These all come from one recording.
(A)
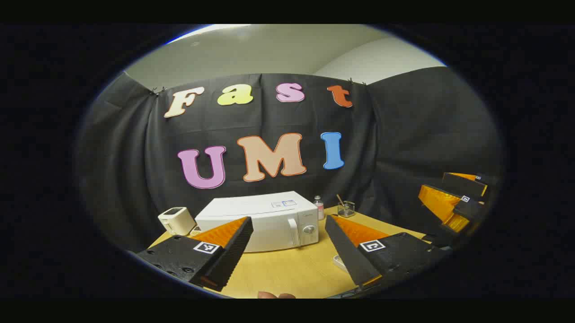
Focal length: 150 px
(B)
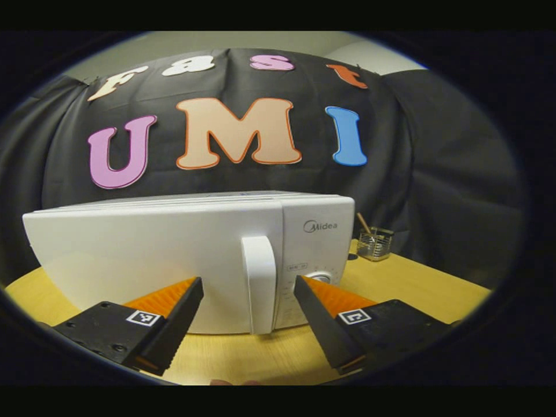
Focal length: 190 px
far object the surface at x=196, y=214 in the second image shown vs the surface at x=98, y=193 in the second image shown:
The surface at x=98, y=193 in the second image shown
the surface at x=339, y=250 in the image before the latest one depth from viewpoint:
4 inches
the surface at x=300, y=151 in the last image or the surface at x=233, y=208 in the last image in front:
The surface at x=233, y=208 in the last image
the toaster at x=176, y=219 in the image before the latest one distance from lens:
20 inches
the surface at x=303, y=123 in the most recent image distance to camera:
22 inches
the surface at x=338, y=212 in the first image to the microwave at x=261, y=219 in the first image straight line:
20 inches
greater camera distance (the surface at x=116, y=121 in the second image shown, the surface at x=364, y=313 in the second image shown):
The surface at x=116, y=121 in the second image shown
